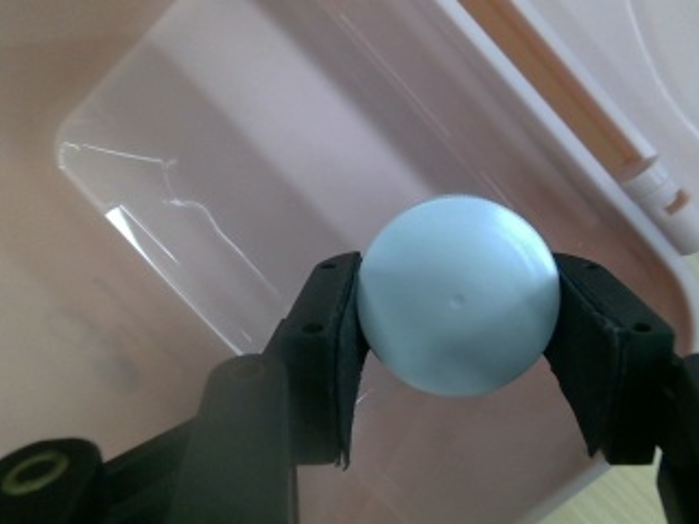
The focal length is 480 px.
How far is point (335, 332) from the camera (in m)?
0.076
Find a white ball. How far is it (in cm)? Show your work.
Location: (459, 289)
Edge pixels: (359, 295), (558, 295)
Apparent size = 558 - 359 = 199 px
Actual size: about 3.8 cm
Depth = focal length * actual size / apparent size = 480 * 3.8 / 199 = 9.2 cm
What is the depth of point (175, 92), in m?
0.217
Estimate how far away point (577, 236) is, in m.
0.213
